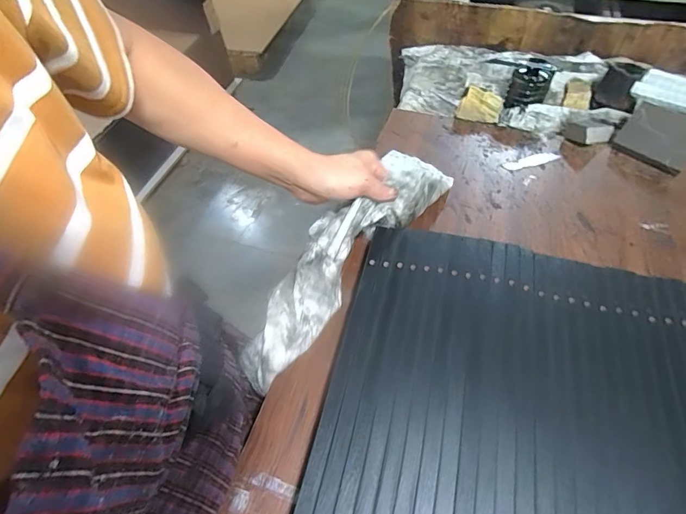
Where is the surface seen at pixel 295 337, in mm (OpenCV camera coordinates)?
(-49, 83, 421)

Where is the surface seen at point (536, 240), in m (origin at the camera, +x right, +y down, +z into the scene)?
(0.255, -0.021, 0.539)

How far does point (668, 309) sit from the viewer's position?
1.382 ft

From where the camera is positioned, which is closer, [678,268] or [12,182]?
[12,182]

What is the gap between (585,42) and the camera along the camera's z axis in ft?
2.477

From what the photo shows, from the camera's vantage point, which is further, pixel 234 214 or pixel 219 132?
pixel 234 214

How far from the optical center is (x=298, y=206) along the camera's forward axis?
6.259 feet

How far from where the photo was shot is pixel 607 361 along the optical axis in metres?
0.404

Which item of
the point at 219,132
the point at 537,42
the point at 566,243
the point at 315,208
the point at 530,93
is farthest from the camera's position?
the point at 315,208

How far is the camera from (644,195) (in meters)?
0.575

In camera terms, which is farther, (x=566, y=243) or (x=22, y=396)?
(x=566, y=243)

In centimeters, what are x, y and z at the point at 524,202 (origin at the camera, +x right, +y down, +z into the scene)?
(25.7, -7.7, 57.8)

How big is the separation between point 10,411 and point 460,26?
91.0 centimetres

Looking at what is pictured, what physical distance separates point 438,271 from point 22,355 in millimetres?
384

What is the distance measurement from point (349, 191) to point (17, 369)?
13.26 inches

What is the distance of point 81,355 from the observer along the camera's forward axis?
0.590 feet

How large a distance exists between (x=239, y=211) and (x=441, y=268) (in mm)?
1609

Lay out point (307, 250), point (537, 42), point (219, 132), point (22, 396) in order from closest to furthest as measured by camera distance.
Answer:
1. point (22, 396)
2. point (219, 132)
3. point (307, 250)
4. point (537, 42)

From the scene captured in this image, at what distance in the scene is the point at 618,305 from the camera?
42.6 centimetres

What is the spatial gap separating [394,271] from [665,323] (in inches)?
10.97

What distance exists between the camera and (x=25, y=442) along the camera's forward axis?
6.41 inches

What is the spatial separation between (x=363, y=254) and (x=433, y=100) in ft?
1.283

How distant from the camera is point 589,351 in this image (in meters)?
0.409
